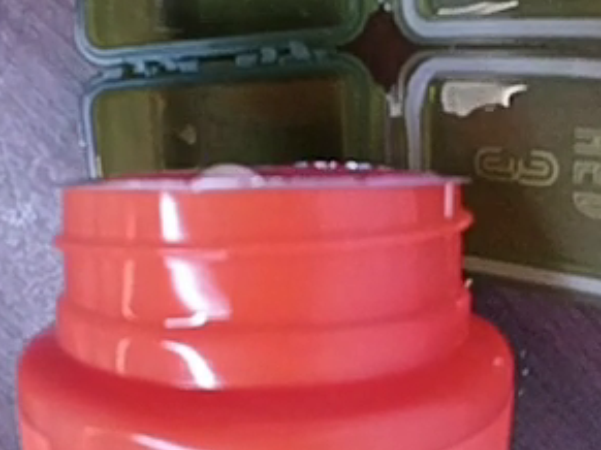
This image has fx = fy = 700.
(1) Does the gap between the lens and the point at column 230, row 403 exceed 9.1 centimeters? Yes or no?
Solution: No.
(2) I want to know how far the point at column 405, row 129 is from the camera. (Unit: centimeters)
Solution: 10.6 centimeters.
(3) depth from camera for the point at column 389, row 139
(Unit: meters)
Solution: 0.108 meters.
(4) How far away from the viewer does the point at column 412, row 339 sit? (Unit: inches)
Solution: 2.5 inches.
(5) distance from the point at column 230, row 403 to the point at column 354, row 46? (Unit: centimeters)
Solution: 6.9 centimeters.
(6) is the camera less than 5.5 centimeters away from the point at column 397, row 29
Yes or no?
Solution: No.
